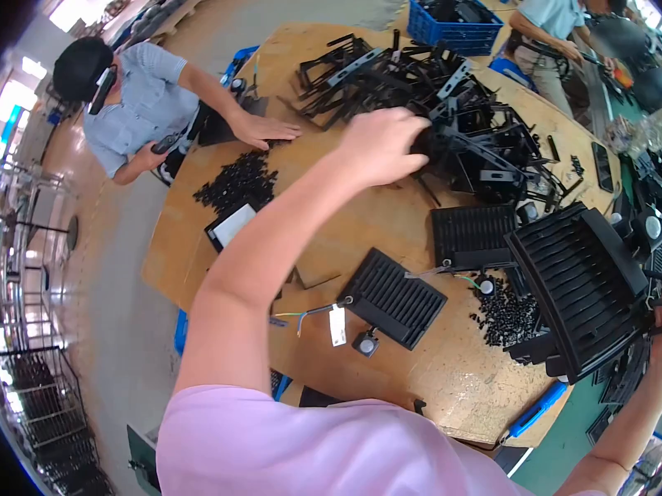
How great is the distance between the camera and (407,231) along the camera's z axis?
0.495 m

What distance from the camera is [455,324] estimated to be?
459 millimetres

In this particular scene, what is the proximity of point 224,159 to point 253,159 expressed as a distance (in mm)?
86

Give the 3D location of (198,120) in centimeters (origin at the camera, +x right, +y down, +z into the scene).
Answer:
(-45.7, -43.0, 70.6)

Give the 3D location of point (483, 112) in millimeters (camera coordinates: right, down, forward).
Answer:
(319, -296, 419)

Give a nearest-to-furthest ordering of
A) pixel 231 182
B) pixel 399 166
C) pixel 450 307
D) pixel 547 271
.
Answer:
1. pixel 547 271
2. pixel 399 166
3. pixel 450 307
4. pixel 231 182

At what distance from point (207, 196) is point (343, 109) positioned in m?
0.382

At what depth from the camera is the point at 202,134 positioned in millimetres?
574

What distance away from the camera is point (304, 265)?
20.48 inches

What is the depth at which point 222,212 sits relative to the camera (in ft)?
1.868

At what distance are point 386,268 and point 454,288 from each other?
151mm

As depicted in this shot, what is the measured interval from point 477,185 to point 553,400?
57.1 centimetres

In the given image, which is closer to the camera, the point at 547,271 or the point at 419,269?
the point at 547,271

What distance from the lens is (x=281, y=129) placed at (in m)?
0.537

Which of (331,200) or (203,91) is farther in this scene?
(203,91)

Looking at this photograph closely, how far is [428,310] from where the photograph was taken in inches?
17.91

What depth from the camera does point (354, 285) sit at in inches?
18.80

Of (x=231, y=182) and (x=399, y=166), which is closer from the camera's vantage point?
(x=399, y=166)

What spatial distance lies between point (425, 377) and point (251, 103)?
2.505 ft

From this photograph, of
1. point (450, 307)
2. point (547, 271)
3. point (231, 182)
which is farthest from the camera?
point (231, 182)

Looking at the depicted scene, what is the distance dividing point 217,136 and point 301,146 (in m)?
0.235

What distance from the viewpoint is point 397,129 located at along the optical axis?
0.281 metres

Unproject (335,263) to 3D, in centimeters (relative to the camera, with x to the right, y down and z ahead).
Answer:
(1.0, 3.1, 51.0)
